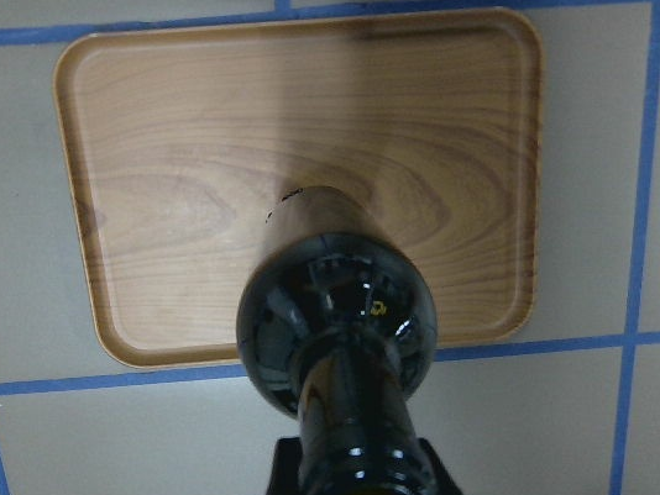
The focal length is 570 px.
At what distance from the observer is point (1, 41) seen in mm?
350

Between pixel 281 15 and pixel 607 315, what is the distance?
0.32 meters

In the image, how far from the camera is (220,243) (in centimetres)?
39.2

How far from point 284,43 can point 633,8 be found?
22.6 cm

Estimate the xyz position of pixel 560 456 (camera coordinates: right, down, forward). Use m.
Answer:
(0.184, 0.167, 0.458)

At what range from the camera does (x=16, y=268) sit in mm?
385

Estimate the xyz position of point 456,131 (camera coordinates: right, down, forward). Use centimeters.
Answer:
(8.4, -7.7, 38.7)

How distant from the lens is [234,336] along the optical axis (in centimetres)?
40.9

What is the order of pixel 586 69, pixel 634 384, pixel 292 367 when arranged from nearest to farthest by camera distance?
pixel 292 367, pixel 586 69, pixel 634 384

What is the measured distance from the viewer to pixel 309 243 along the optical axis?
20.3 centimetres

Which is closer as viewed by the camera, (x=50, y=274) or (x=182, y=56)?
(x=182, y=56)

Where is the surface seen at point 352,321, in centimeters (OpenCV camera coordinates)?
(0.7, 2.3, 18.0)

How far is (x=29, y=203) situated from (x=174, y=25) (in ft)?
0.50

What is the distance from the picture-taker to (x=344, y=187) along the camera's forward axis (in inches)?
15.33

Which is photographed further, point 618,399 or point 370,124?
point 618,399

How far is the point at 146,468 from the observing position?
1.412 ft

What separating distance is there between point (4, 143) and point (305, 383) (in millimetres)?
305

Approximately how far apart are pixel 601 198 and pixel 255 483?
0.33 m

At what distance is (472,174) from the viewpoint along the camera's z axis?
15.54 inches

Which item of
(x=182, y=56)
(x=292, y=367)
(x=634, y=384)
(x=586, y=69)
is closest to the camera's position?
(x=292, y=367)

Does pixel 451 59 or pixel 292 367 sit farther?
pixel 451 59

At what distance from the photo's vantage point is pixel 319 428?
135 millimetres

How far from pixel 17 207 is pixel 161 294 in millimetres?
110
